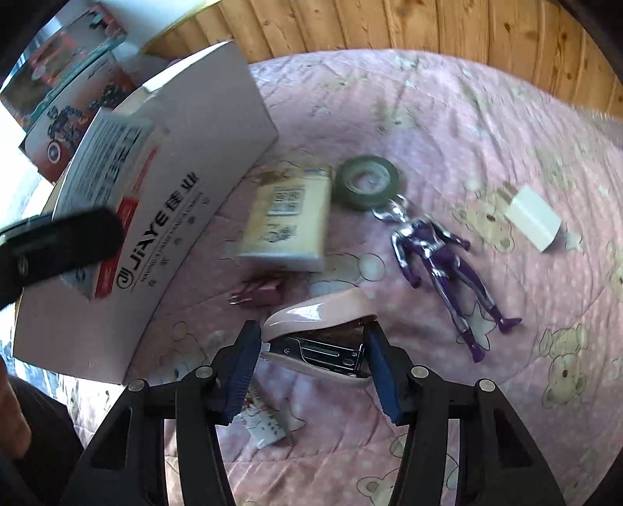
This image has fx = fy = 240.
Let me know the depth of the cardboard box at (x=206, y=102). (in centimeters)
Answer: 14.3 centimeters.
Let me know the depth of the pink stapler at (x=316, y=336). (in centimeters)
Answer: 11.2 centimeters.
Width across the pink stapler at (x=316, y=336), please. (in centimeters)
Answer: 4.9 centimeters or so.
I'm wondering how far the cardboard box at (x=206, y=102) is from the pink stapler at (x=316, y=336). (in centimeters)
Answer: Straight line: 18.4 centimeters.
